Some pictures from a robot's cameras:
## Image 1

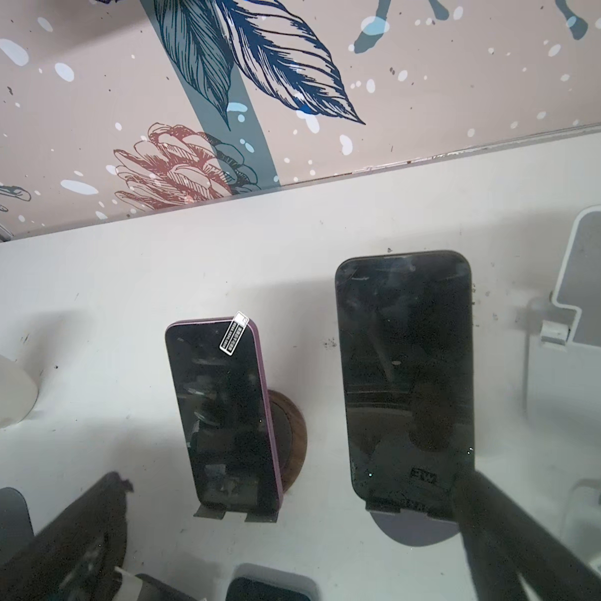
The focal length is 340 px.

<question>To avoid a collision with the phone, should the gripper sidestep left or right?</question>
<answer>Right.</answer>
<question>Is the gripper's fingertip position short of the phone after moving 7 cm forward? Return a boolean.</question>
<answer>True</answer>
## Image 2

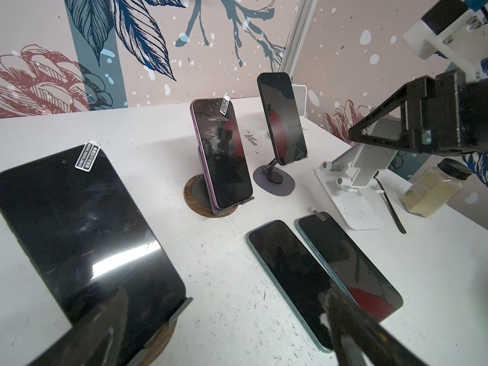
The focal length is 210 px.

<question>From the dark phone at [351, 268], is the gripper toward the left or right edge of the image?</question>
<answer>Left.</answer>
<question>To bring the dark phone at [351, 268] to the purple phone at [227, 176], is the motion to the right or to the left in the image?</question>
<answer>Left.</answer>
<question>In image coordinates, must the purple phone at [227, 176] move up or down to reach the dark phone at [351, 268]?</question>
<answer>Down.</answer>
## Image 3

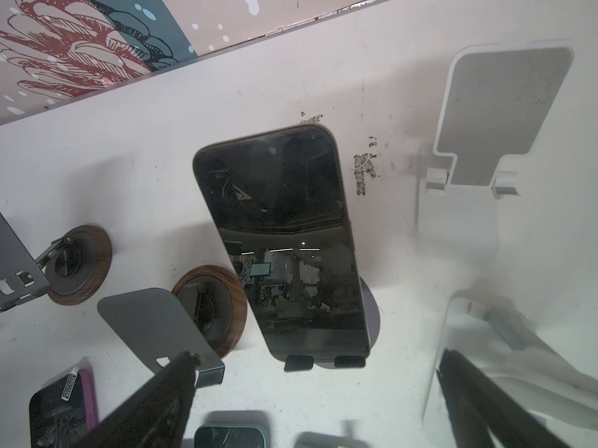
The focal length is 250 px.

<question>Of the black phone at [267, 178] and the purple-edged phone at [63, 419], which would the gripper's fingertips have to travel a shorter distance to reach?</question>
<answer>The black phone.</answer>
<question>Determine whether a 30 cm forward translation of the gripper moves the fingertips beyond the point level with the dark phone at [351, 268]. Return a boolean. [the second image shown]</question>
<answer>True</answer>
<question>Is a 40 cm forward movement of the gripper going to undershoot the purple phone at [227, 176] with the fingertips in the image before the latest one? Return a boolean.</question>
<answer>False</answer>
